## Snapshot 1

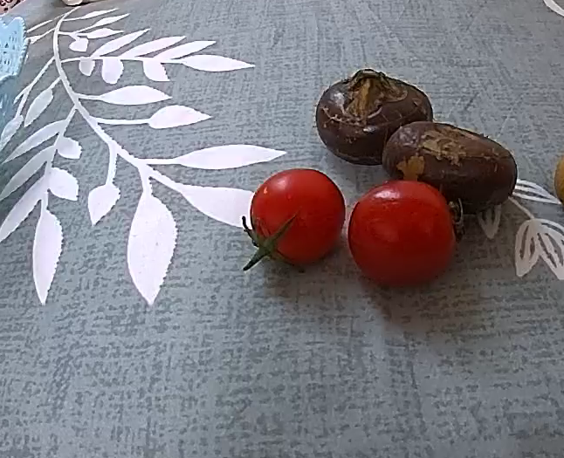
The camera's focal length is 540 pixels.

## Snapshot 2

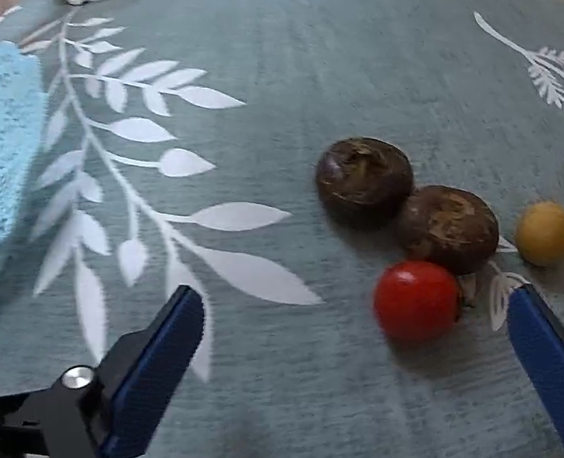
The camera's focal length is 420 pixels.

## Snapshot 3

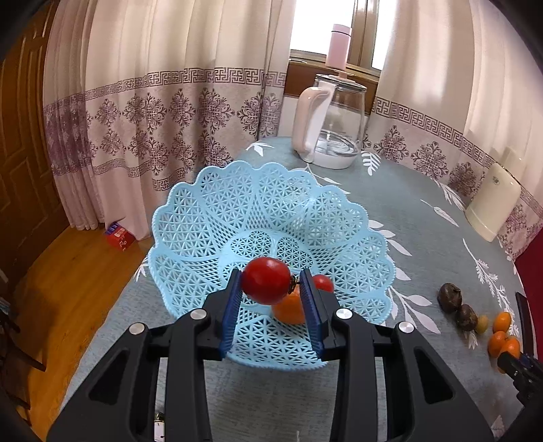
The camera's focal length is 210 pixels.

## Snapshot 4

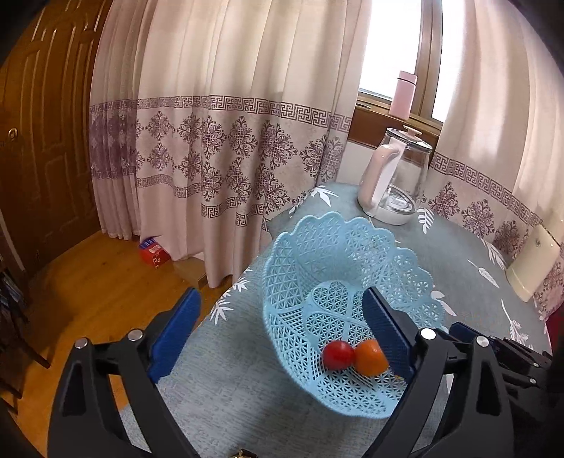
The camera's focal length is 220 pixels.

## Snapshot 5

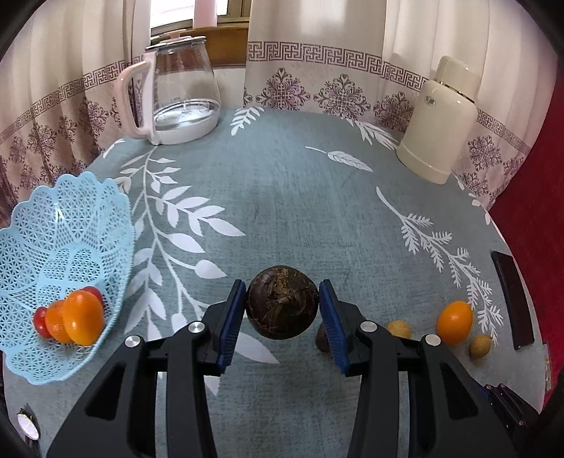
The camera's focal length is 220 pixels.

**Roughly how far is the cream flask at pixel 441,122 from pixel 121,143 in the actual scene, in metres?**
roughly 0.591 m

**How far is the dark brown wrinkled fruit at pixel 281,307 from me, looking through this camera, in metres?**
roughly 0.104 m

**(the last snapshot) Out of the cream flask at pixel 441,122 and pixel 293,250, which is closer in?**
pixel 293,250

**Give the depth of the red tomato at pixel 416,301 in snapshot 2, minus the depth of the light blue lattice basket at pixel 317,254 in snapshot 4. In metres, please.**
-0.128 m

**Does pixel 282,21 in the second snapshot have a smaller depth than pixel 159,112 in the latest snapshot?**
yes

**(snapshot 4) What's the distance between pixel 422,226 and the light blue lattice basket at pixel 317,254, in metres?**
roughly 0.348 m

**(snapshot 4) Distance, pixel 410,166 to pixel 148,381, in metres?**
roughly 0.501 m

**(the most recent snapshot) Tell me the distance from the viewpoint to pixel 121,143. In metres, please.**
roughly 0.325 m

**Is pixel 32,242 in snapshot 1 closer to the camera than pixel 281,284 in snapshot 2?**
no

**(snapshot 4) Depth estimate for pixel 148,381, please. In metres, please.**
roughly 0.044 m

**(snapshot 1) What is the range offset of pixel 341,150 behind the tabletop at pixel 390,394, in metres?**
roughly 0.066 m

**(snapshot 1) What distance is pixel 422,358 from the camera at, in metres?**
roughly 0.126 m

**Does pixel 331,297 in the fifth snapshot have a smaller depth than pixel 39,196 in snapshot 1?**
yes

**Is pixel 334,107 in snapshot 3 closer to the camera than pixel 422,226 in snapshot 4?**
yes

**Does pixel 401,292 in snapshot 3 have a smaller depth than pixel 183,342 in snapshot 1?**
no

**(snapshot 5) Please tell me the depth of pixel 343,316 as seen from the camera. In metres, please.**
roughly 0.084 m

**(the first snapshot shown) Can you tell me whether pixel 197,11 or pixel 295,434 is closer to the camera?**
pixel 295,434

